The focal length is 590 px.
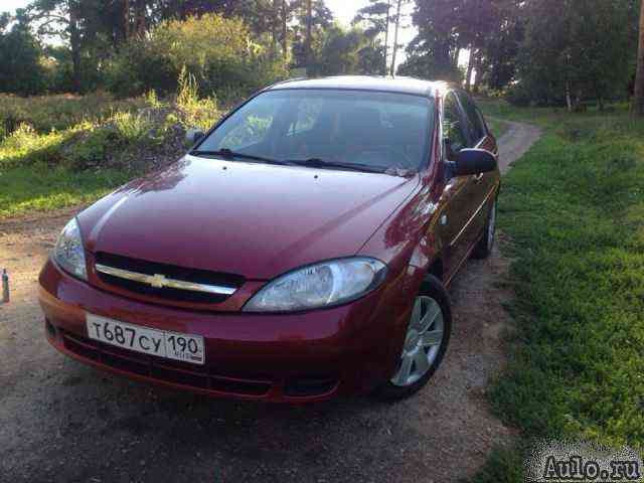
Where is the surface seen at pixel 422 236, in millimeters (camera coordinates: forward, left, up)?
(2955, -505, 23)

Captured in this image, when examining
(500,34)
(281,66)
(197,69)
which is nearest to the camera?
(197,69)

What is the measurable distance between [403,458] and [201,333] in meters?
1.07

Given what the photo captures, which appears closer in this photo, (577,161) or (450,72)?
(577,161)

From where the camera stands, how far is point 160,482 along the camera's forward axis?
2396 mm

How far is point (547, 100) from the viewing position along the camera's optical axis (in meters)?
29.5

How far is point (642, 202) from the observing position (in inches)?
291

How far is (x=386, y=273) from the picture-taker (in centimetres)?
256

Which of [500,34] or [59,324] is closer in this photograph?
[59,324]

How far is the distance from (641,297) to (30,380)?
422cm

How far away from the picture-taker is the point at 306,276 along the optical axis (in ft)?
7.98

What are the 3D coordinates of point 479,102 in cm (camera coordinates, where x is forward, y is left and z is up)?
(3606, -969, 858)

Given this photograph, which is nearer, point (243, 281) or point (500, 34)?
point (243, 281)

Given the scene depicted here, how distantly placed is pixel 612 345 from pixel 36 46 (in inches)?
1652

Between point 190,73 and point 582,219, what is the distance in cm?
1127

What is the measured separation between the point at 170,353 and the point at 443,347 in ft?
5.04

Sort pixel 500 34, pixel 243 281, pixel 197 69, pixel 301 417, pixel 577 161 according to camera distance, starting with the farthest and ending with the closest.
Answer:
pixel 500 34 > pixel 197 69 > pixel 577 161 > pixel 301 417 > pixel 243 281

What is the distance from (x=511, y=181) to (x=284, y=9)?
1591 inches

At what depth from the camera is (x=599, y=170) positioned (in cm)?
971

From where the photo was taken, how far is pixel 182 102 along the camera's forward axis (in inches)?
461

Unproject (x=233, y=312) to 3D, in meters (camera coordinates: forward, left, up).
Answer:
(2.37, 0.36, -0.29)

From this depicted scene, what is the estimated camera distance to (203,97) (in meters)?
15.5

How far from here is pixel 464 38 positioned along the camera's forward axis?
4109cm
